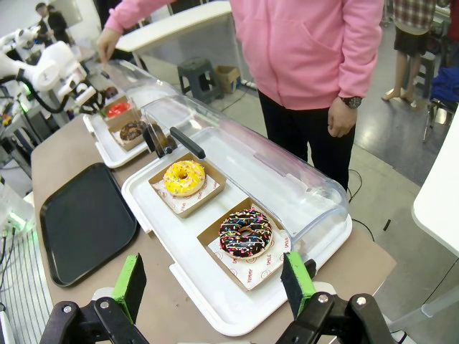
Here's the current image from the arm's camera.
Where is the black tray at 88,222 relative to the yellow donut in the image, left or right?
left
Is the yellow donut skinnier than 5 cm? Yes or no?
no
